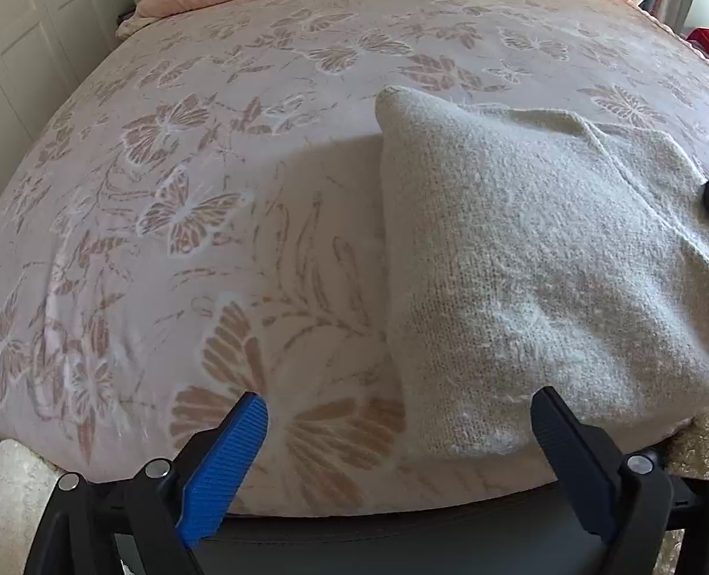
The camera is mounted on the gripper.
camera-to-cream knitted garment near (545, 262) distance: 15.3 cm.
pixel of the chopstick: No chopstick in this image.
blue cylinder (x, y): No blue cylinder visible.
the spot at pixel (179, 279) or the pink butterfly-print bed near (221, 173) in front: The spot at pixel (179, 279).
the spot at pixel (470, 91) camera depth: 33.9 cm.
